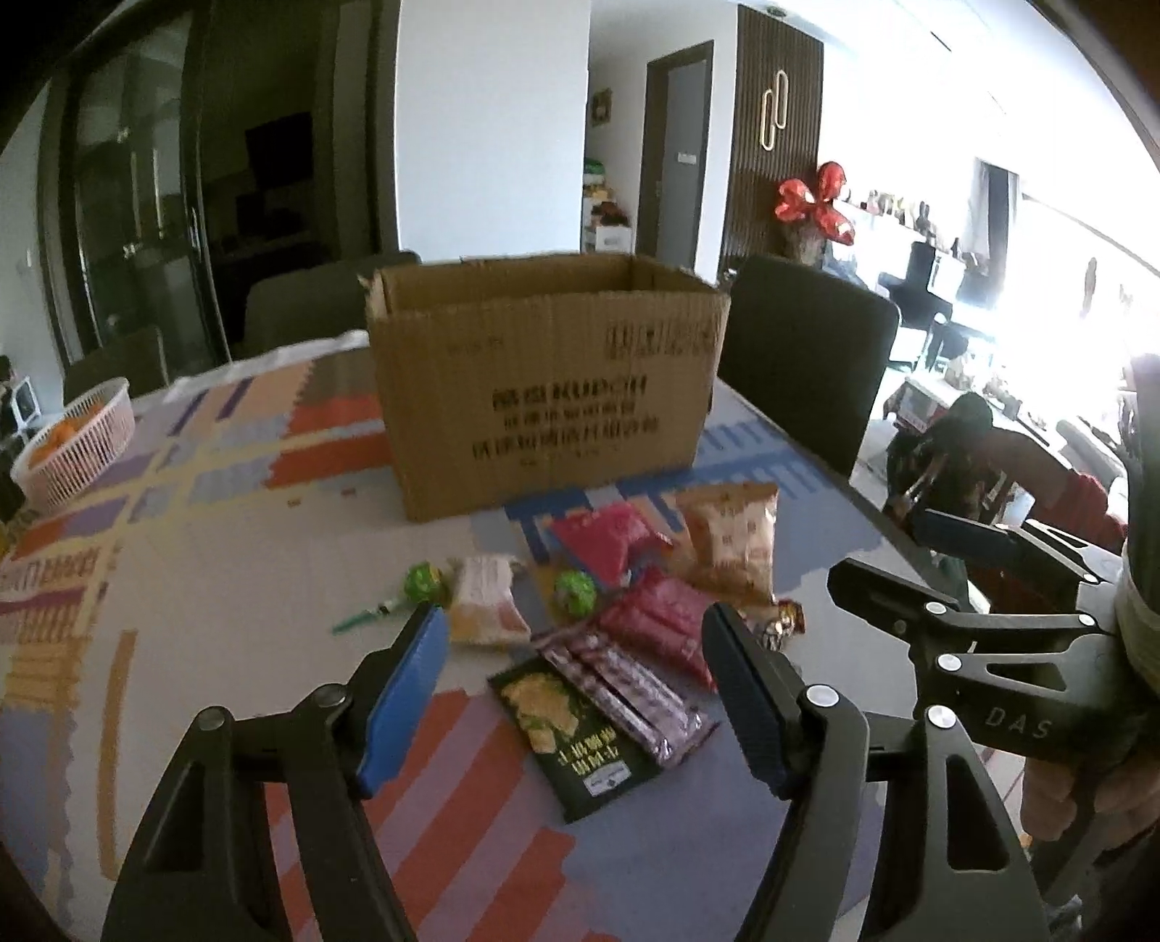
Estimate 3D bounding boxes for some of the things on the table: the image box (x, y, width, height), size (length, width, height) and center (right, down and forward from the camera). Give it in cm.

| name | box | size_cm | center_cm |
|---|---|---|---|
| green lollipop | [554, 570, 43, 48] | [2.2, 1.9, 2.3] | [-0.3, 7.3, 24.3] |
| brown snack bag | [675, 482, 103, 125] | [6.5, 6.4, 5.0] | [8.9, 4.6, 26.2] |
| pink snack packet | [550, 501, 123, 90] | [5.9, 5.4, 3.2] | [1.9, 4.4, 27.5] |

